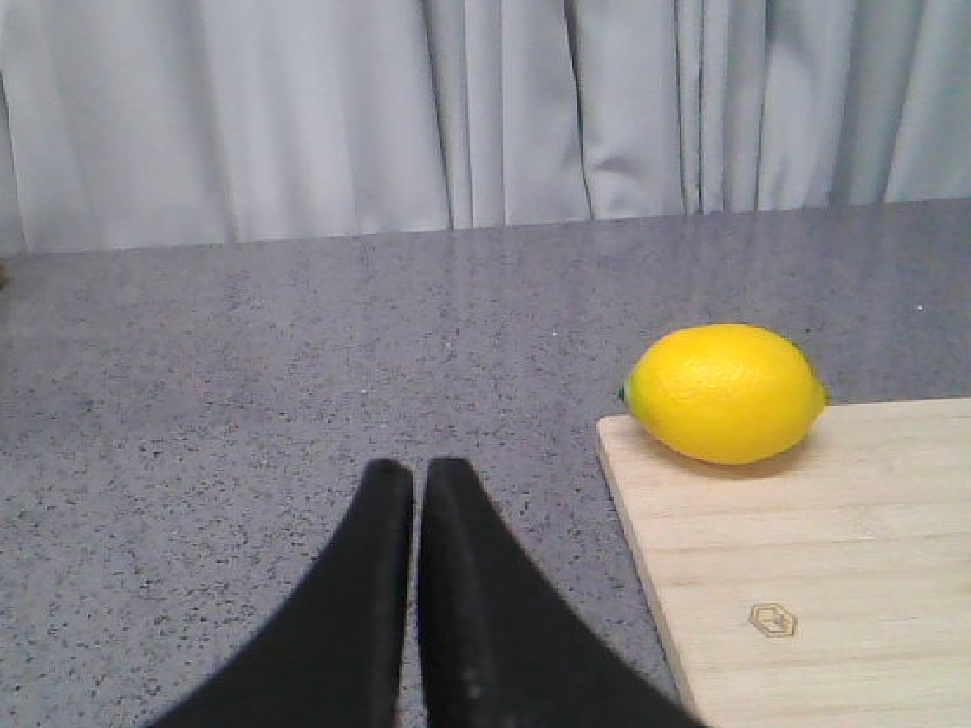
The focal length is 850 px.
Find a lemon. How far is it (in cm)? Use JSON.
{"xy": [727, 392], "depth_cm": 38.8}
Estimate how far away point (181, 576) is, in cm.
39.8
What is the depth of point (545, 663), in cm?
6.8
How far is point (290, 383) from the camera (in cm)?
54.1
